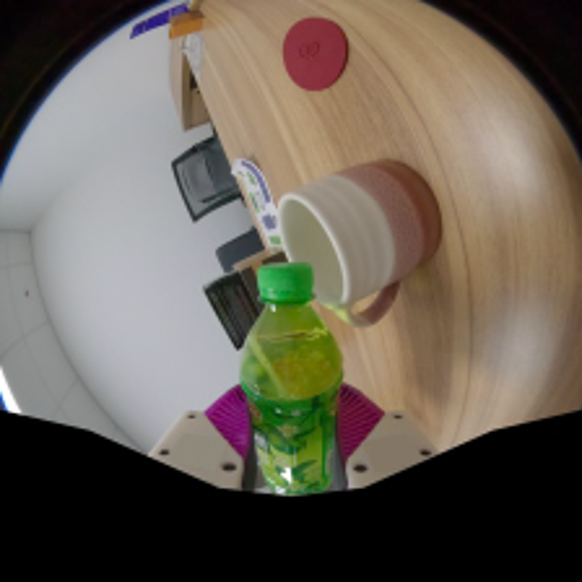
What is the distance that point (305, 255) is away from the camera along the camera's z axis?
16.0 centimetres

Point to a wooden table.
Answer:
(468, 157)

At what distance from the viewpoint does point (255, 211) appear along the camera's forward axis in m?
0.47

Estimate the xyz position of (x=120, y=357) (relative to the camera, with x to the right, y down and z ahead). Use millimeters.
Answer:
(-1379, 542, 1362)

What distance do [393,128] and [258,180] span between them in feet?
0.97

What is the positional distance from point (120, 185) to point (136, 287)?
78.5 cm

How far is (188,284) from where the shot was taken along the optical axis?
4.887 ft

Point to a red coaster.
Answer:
(315,50)

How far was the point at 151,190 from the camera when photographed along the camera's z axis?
4.164 feet

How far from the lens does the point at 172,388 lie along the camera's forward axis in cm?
155.1

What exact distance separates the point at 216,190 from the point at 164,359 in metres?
1.31

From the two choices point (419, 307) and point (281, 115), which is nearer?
point (419, 307)

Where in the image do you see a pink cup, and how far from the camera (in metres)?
(359,229), 0.098 metres

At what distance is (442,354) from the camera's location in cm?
16.4

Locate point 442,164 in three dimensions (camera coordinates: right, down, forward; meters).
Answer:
(0.086, -0.071, 0.092)

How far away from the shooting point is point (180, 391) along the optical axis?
5.171 feet

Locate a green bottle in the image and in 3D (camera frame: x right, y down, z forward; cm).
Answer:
(289, 380), at (-0.1, 4.1, 9.6)

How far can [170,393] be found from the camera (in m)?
1.55

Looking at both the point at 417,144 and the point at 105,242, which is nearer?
the point at 417,144

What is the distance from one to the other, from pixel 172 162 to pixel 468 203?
1.41 meters

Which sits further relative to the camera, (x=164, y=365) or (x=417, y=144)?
(x=164, y=365)
